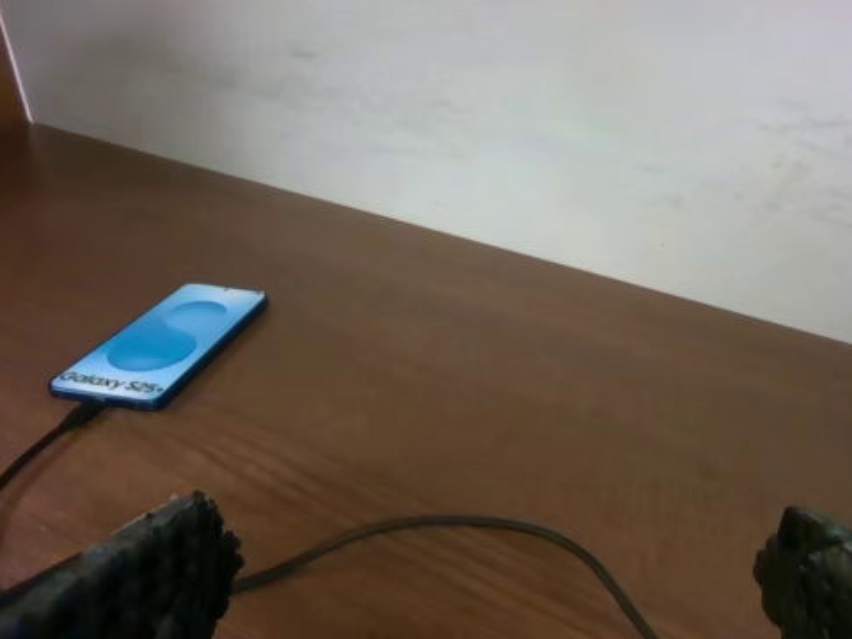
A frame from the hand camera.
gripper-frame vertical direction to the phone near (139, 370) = down
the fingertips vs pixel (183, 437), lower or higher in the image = lower
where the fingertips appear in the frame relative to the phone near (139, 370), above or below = below
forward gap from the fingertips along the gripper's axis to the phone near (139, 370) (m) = 0.263
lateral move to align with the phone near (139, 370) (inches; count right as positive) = -9.7
